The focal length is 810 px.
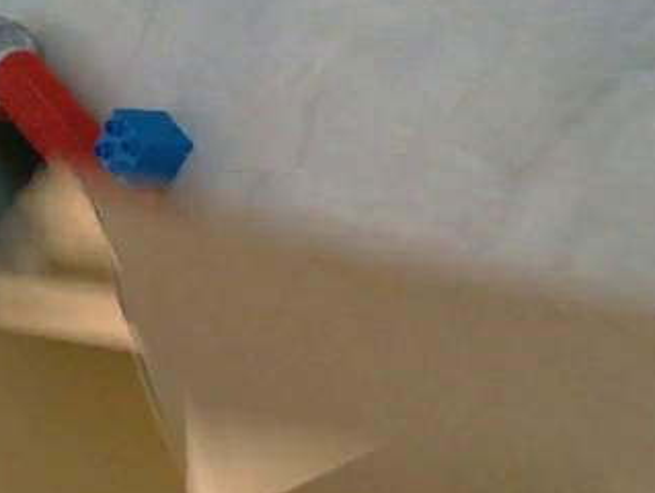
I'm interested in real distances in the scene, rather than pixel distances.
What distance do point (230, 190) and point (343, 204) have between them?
7.4 centimetres

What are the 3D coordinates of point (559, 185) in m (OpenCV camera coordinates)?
(0.093, -0.024, 0.344)

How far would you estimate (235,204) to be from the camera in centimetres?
44.5

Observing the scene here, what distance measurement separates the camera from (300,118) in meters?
0.415

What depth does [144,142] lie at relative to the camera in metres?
0.431

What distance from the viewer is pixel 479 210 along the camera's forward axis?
0.365 meters

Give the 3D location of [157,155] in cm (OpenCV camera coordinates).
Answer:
(-9.4, -5.0, 44.1)

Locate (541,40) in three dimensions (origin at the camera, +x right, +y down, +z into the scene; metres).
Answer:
(0.085, -0.083, 0.344)

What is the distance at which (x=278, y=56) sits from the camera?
0.420 metres

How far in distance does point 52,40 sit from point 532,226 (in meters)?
0.342

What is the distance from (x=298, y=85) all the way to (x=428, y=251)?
0.358 feet

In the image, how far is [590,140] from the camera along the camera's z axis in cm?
33.6

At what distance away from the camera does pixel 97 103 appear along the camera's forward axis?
1.651 ft

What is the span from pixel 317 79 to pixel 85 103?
0.181 m

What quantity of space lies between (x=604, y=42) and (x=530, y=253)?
0.087 m

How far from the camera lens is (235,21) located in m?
0.435

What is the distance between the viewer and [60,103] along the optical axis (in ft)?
1.573
